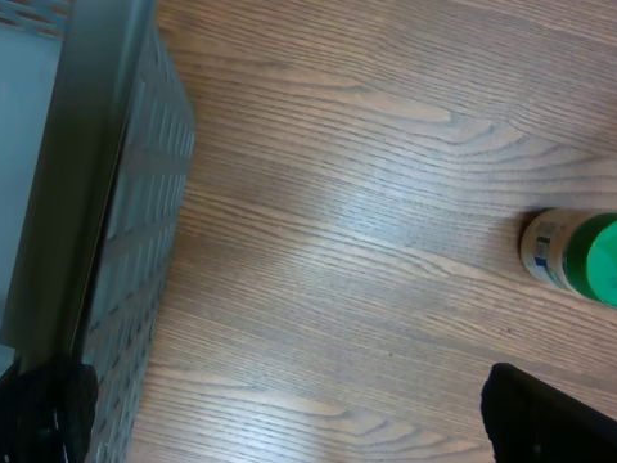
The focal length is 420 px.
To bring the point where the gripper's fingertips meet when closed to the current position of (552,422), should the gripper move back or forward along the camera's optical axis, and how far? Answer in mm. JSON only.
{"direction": "back", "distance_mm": 21}

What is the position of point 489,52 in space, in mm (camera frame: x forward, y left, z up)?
(363, -154, 153)

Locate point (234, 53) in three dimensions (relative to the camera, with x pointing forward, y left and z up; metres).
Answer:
(0.350, 0.063, 0.151)

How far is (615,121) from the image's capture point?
377 mm

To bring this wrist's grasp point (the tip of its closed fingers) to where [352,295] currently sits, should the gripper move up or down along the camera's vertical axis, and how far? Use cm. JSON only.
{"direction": "down", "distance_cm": 2.4}

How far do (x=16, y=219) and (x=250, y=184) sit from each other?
0.683ft

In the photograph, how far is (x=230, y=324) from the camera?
0.378 metres

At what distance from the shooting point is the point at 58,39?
1.104 feet

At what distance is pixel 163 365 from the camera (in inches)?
14.93

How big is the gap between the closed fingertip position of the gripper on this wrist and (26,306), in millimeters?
67

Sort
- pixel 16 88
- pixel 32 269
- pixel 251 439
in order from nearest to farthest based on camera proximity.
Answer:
1. pixel 32 269
2. pixel 16 88
3. pixel 251 439

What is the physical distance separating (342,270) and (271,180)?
0.102m

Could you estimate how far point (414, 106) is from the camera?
365mm

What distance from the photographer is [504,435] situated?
8.9 cm

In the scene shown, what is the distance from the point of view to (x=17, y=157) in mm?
345

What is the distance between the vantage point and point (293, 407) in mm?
391

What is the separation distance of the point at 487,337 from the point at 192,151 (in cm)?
31.5

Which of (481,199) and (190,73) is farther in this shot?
(481,199)

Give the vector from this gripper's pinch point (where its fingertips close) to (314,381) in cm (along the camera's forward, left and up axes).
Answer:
(29.4, -1.1, -10.5)

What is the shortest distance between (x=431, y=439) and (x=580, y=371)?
153 millimetres

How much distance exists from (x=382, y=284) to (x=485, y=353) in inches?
4.63

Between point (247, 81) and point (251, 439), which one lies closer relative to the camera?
point (247, 81)

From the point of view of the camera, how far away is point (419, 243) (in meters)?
0.379

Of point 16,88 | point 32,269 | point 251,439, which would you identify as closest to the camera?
point 32,269

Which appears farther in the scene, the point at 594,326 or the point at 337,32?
the point at 594,326

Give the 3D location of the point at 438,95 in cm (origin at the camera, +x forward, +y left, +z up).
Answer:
(36.5, -11.2, 11.7)

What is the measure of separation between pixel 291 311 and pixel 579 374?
0.911 ft
